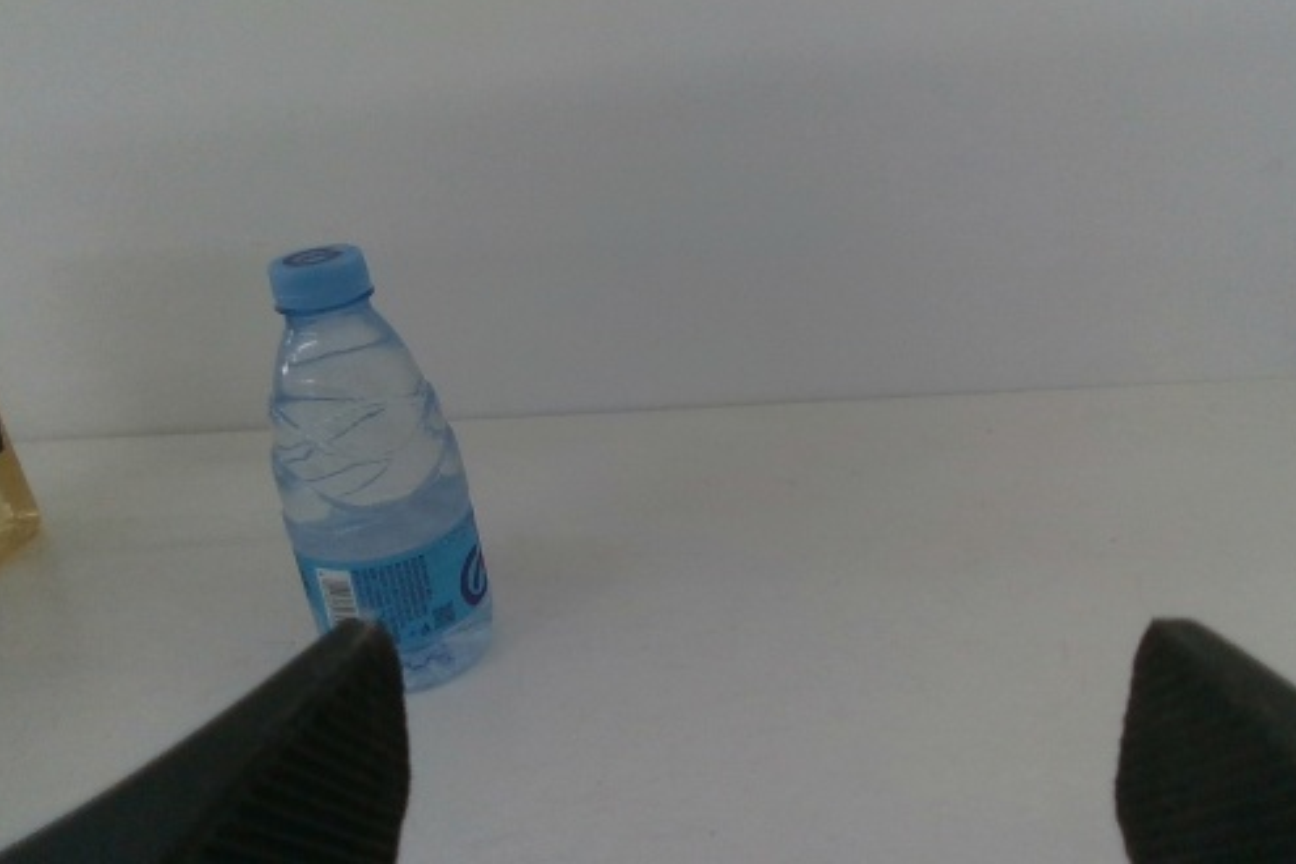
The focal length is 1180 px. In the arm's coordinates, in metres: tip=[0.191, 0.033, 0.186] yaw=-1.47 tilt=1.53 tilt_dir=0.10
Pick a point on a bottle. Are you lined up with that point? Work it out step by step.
Bottle: pixel (367, 462)
Spot straight below the gripper: below the image
Gap right in the image: about -0.128 m
Gap up in the image: about 0.267 m
Image right, in the arm's axes = (cos(yaw), sin(yaw)) = (cos(-1.47), sin(-1.47)) = (0.101, -0.995)
Image up, in the arm's axes = (-sin(yaw), cos(yaw)) = (0.995, 0.101)
Move = gap right * image right + gap up * image up = -0.128 * (0.101, -0.995) + 0.267 * (0.995, 0.101) = (0.253, 0.154) m
Goal = tip + move = (0.191, 0.033) + (0.253, 0.154) = (0.444, 0.187) m
Distance to move = sqrt(0.253^2 + 0.154^2) = 0.296 m
Lined up (within 0.02 m)? 0.296 >= 0.02, so no
